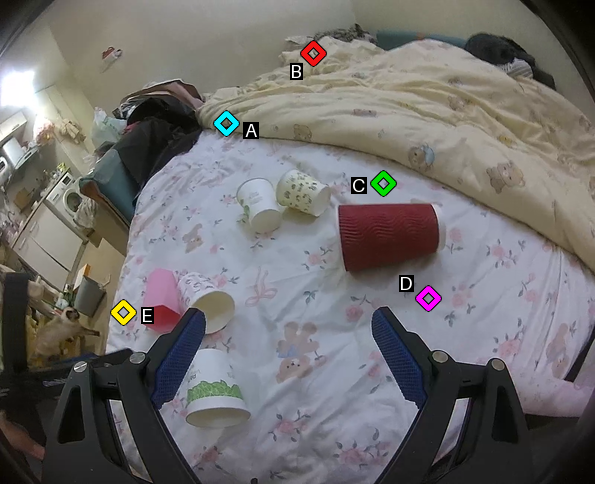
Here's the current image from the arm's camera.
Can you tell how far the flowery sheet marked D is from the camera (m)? 0.228 m
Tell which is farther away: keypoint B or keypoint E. keypoint B
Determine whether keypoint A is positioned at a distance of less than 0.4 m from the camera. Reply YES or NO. NO
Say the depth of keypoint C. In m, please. 0.355 m
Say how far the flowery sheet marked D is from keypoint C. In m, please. 0.210 m
